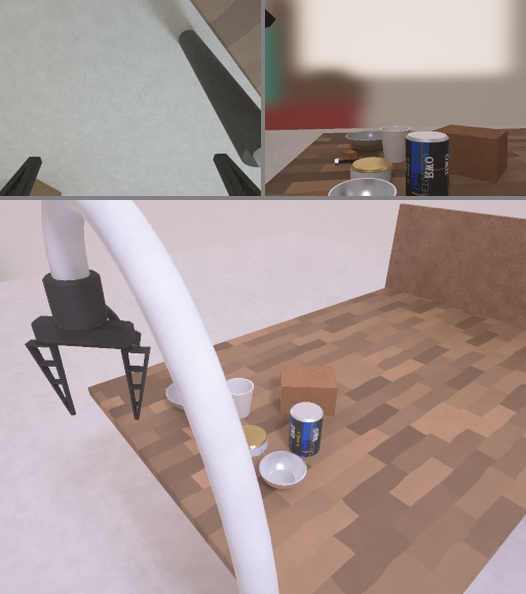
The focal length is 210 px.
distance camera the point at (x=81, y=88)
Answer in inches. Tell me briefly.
46.6 inches, roughly.

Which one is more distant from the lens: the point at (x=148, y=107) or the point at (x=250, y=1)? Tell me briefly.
That would be the point at (x=148, y=107).

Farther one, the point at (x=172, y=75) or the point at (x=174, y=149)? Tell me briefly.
I'd go with the point at (x=174, y=149).

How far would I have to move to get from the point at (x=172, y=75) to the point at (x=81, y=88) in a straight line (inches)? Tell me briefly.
Best guess: 19.9 inches.

